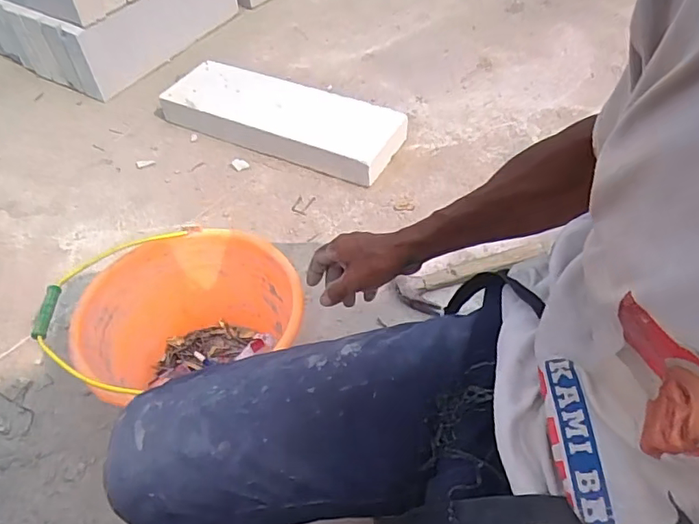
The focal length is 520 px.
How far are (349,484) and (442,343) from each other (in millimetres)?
146

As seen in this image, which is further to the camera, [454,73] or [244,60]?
[244,60]

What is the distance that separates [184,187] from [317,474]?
88.3cm

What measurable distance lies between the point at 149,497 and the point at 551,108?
1171 millimetres

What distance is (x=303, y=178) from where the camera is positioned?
45.13 inches

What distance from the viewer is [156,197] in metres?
1.16

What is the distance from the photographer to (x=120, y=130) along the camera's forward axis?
1.31 meters

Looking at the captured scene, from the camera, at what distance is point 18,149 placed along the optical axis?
1285 millimetres

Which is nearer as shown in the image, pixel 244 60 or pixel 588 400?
pixel 588 400

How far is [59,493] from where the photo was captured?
0.73m

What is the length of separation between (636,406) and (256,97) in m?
1.12

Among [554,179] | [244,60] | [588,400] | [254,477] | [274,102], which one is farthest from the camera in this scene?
[244,60]

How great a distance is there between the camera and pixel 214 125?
126.4cm

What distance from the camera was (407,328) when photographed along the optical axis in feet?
1.62

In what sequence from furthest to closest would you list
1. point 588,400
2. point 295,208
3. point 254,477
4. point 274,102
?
1. point 274,102
2. point 295,208
3. point 254,477
4. point 588,400

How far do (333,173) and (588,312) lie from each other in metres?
0.81

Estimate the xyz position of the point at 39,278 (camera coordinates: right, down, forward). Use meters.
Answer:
(-0.614, 0.033, 1.006)

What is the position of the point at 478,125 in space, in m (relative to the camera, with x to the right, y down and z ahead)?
(0.301, -0.319, 1.216)

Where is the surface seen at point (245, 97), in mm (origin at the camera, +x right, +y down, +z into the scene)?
(-254, -402, 1257)

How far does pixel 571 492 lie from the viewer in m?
0.34

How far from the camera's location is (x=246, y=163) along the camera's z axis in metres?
1.20

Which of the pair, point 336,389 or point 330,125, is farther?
point 330,125

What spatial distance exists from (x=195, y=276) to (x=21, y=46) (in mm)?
1248
